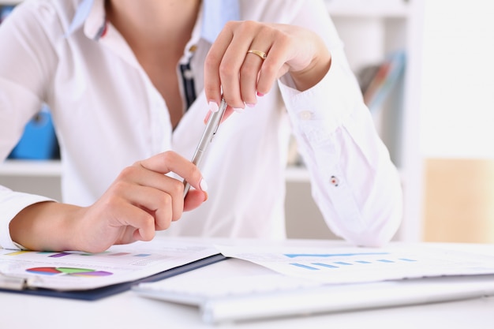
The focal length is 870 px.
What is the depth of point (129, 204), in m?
0.91
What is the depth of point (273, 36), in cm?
99.8
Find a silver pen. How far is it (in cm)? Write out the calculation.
Pixel: (207, 138)
Edge pixels: (184, 196), (224, 99)
Apparent size = sqrt((224 - 184)**2 + (196 - 99)**2) = 105 px
Physical size ~ 11.5 cm
Distance = focal length * physical size / apparent size = 870 * 11.5 / 105 = 95.3 cm
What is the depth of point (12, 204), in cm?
101.5
